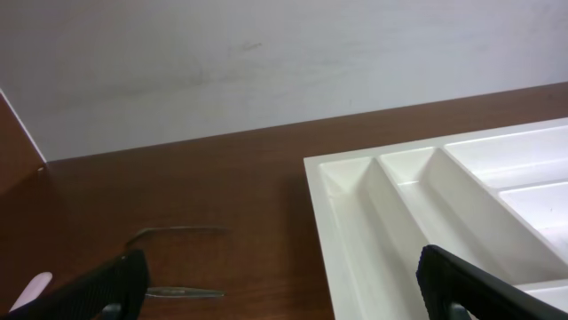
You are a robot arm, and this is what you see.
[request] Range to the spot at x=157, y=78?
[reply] 57.0 centimeters
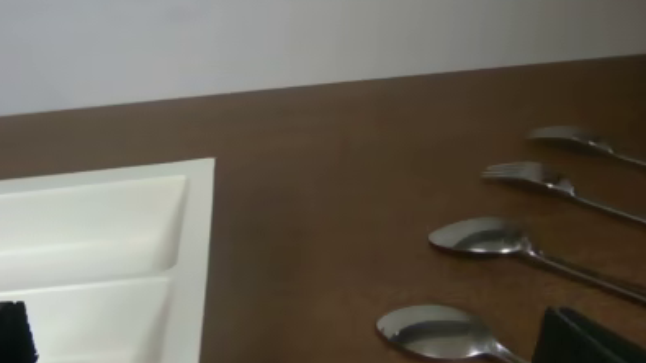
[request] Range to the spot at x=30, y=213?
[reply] 37.7 centimeters
